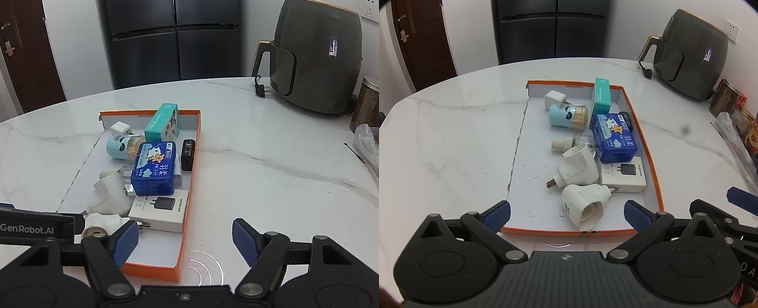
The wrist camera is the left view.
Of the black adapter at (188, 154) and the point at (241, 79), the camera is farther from the point at (241, 79).
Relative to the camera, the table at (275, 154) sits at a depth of 42.0 centimetres.
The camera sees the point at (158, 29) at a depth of 126.1 centimetres.
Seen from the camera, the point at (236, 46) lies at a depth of 138.4 centimetres.
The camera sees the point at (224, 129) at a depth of 49.2 centimetres.
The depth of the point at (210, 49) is 137.9 centimetres.
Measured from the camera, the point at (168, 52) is 135.7 centimetres away.
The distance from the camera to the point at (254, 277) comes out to 6.0 centimetres.
